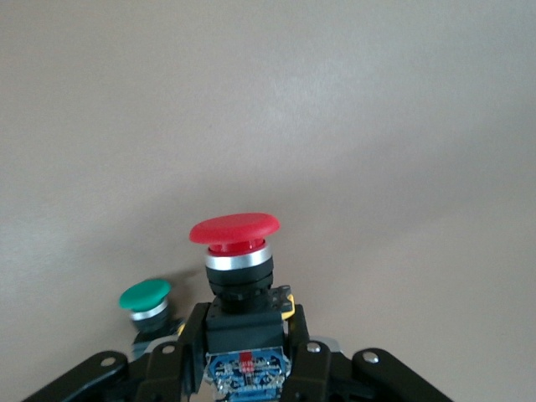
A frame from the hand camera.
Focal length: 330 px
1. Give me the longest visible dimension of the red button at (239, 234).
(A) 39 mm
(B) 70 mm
A
